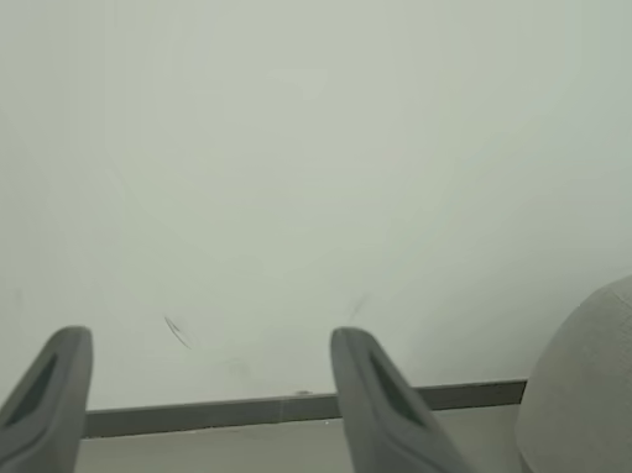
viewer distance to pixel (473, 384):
104 cm
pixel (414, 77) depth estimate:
82 cm
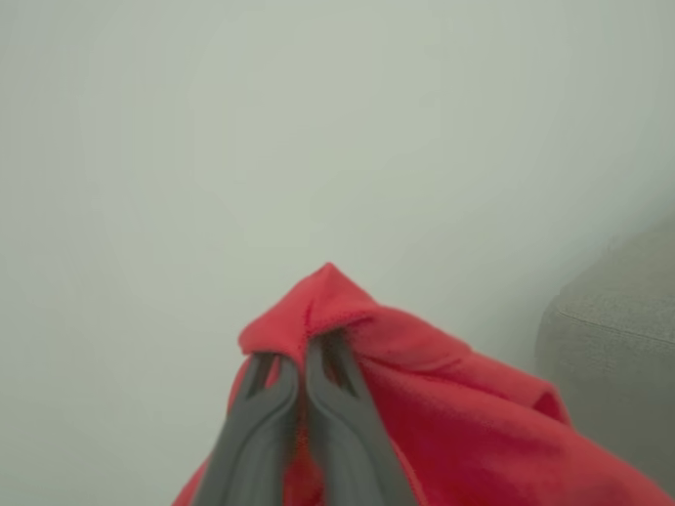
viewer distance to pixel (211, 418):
72 cm
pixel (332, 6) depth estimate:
74 cm
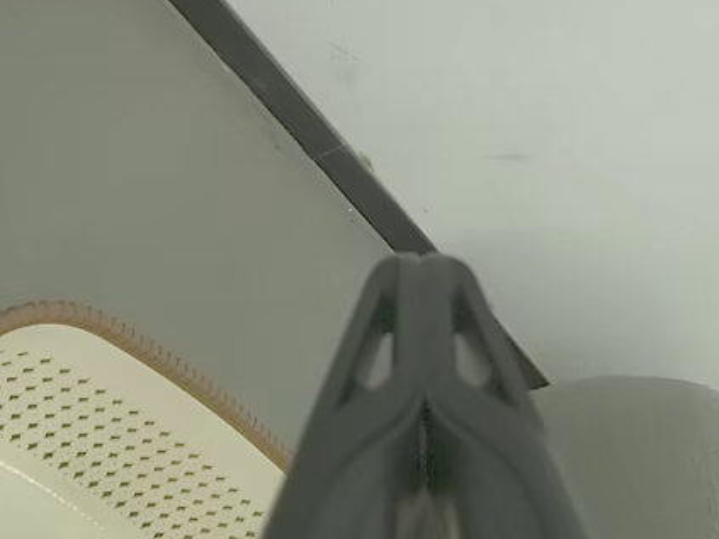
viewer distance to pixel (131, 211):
74 cm
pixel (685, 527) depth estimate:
64 cm
